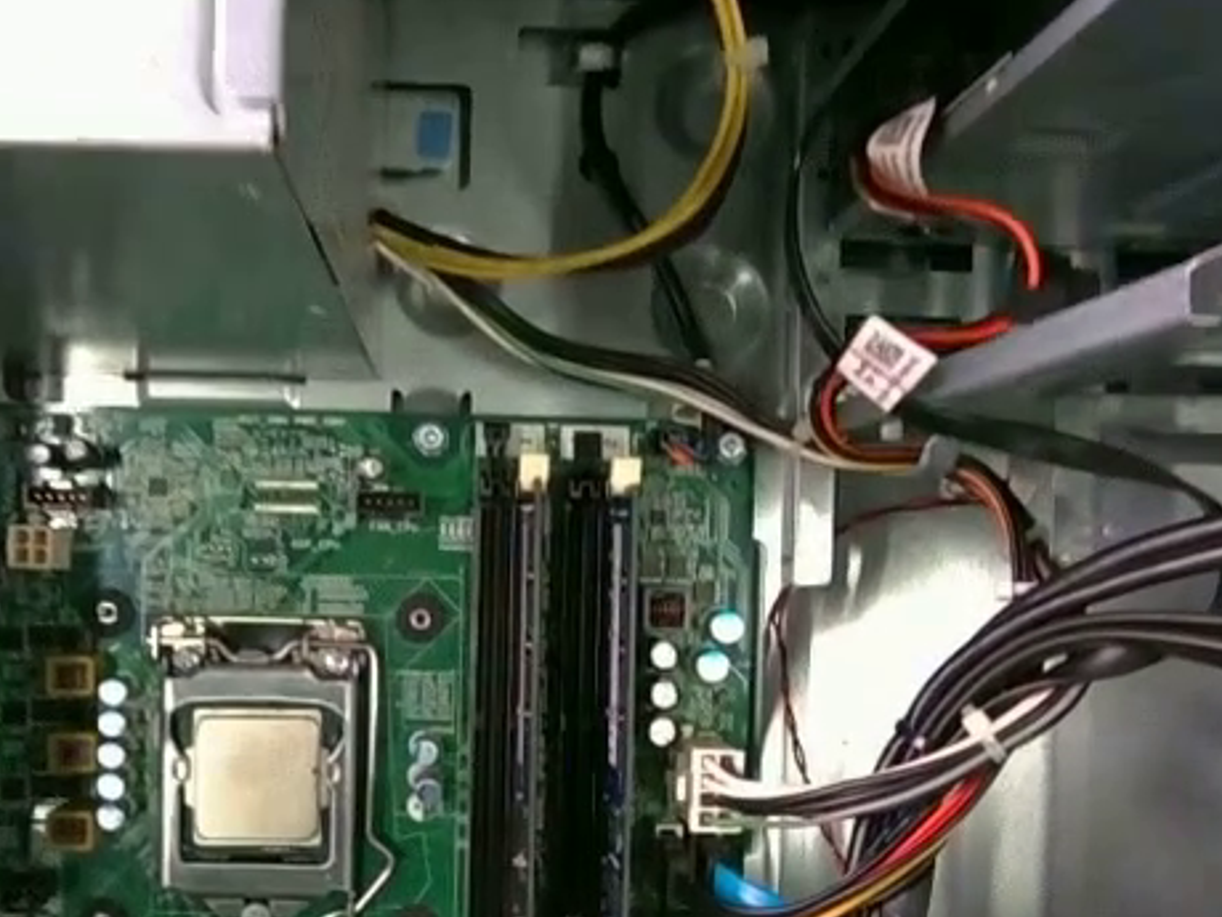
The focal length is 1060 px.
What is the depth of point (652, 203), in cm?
26.6
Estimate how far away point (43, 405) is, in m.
0.253
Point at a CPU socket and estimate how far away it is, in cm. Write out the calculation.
Location: (272, 713)
Edge pixels: (262, 620), (262, 899)
Size in the image = 899 − 620 = 279 px
Real size ≈ 6.6 cm
Distance from the camera = focal length × real size ÷ size in the image = 1060 × 6.6 ÷ 279 = 25.1 cm
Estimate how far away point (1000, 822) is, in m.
0.279
